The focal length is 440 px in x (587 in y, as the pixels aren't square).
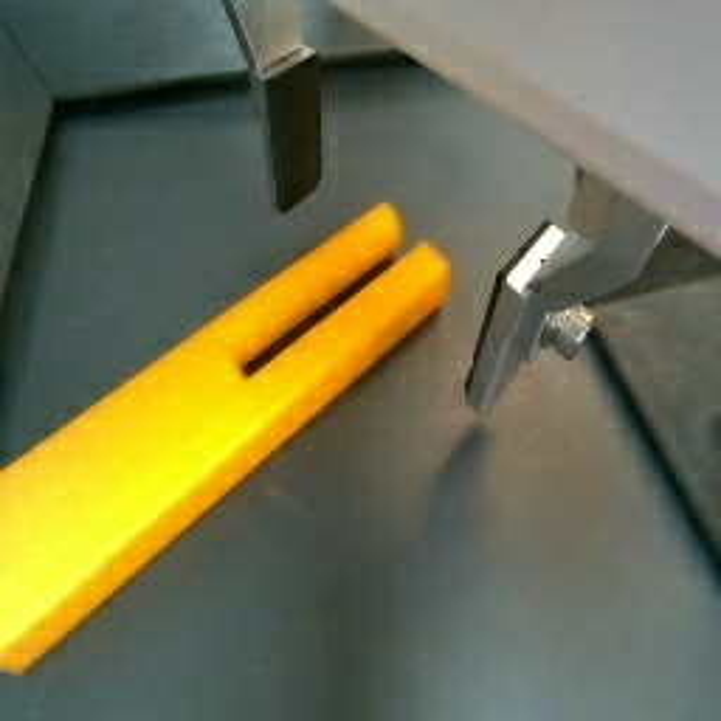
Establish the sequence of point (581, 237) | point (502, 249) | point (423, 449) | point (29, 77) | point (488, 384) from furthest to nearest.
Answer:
point (29, 77)
point (502, 249)
point (423, 449)
point (488, 384)
point (581, 237)

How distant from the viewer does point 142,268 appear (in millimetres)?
174

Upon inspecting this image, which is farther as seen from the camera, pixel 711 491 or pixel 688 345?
pixel 688 345

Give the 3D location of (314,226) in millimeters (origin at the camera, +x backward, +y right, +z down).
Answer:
(-187, -16, -43)

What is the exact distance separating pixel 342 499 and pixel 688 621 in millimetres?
96

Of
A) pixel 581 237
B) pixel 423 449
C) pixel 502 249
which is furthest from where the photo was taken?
pixel 502 249

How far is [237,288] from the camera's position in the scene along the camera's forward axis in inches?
6.69

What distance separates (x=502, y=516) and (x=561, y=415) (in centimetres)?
3.7

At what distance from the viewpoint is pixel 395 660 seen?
0.365 feet

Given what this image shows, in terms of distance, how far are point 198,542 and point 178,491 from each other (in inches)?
0.59

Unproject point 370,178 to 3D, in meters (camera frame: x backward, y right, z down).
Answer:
(-0.202, 0.008, -0.064)

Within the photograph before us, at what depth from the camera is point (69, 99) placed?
0.218 m

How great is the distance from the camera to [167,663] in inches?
4.34

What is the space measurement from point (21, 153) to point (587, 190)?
0.216m

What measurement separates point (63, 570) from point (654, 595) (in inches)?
6.06

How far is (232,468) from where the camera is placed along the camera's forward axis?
0.408ft

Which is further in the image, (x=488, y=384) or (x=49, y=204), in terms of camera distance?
(x=49, y=204)

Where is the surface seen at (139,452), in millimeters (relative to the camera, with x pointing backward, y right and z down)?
(-120, -58, 18)

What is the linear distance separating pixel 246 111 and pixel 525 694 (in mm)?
222

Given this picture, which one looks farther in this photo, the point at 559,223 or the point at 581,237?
the point at 559,223

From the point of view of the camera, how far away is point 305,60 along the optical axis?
0.136m

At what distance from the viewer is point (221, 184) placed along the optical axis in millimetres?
199

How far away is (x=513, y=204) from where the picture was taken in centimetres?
19.5
